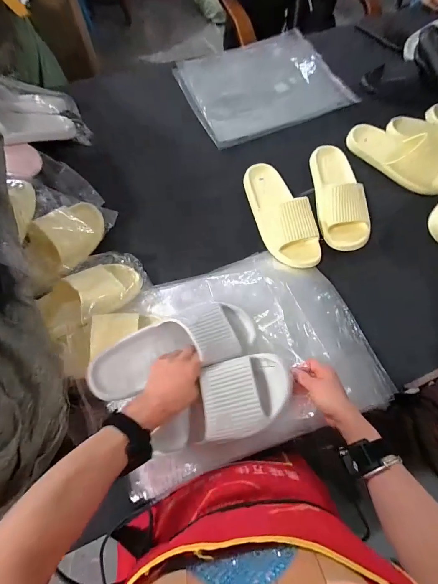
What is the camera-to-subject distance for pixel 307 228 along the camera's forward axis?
61.2cm

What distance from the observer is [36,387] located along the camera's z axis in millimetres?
461

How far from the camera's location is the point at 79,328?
49.5cm

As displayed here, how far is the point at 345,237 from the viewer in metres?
0.640

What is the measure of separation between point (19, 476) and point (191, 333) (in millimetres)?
303

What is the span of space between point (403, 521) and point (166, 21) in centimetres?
287.6

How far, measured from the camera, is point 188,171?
2.588ft

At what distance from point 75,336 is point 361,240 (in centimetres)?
59.6

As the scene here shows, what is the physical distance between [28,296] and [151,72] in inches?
26.18

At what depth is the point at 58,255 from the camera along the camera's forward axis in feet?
1.853

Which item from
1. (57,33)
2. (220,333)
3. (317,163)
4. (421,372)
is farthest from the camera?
(57,33)

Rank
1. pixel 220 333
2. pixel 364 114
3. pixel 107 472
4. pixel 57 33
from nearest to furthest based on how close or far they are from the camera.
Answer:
pixel 107 472 → pixel 220 333 → pixel 364 114 → pixel 57 33

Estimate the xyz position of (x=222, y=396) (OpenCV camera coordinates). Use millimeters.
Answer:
(5, 156, 450)

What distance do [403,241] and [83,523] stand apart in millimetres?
729

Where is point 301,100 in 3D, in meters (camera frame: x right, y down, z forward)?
(0.215, -0.498, 0.788)

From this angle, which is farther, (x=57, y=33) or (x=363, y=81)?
(x=57, y=33)

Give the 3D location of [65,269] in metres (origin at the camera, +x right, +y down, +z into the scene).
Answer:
(-0.294, -0.044, 0.579)

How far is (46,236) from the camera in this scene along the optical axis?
0.544 meters

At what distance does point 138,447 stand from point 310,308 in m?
0.370

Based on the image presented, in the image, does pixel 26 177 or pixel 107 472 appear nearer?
pixel 107 472

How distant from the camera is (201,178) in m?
0.800

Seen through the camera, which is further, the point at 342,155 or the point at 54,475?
the point at 342,155

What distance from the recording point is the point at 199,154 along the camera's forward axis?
0.782 m
